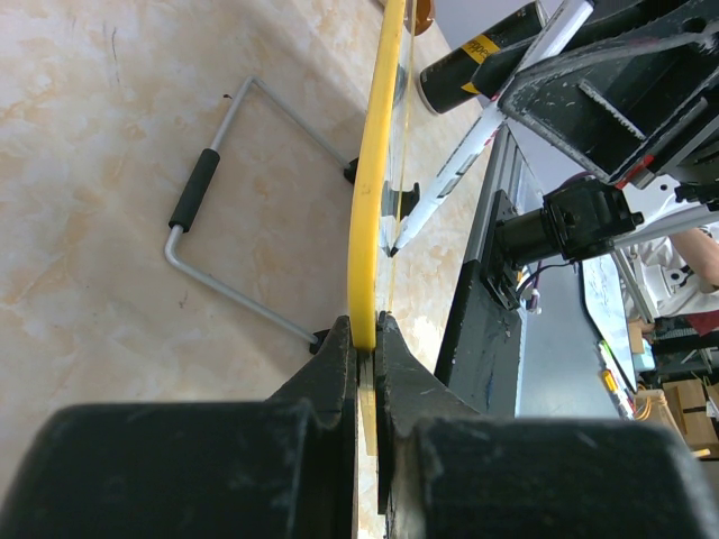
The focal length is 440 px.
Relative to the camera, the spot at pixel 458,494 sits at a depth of 3 centimetres.
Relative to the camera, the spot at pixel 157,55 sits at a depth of 24 centimetres.
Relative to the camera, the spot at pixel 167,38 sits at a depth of 25 centimetres.
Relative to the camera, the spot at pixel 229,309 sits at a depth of 23 centimetres.
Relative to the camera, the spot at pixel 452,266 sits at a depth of 45 centimetres.
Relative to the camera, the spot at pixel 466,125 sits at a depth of 62 centimetres.
